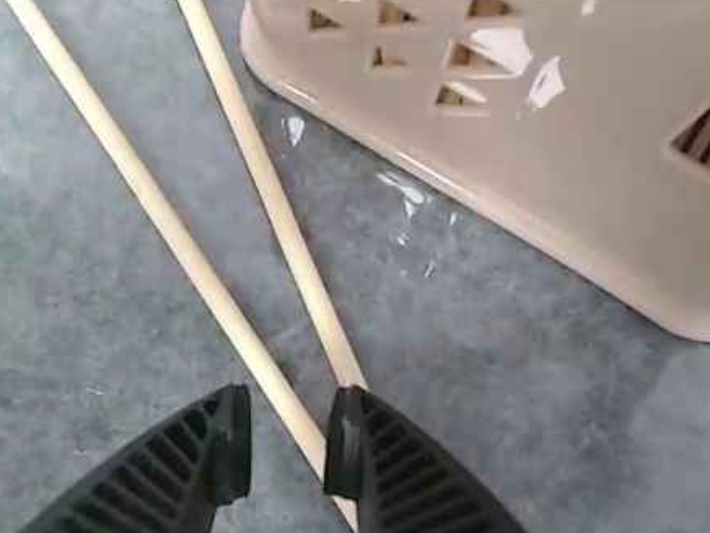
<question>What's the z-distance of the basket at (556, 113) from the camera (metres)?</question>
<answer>About 0.131 metres.</answer>
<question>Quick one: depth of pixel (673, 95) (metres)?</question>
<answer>About 0.111 metres.</answer>
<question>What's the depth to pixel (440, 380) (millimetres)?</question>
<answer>About 169 millimetres.</answer>
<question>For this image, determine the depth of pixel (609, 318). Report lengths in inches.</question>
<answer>About 6.9 inches.</answer>
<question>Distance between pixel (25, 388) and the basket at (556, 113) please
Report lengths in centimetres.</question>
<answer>About 12.6 centimetres.</answer>
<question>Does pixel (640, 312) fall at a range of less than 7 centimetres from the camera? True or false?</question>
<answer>False.</answer>
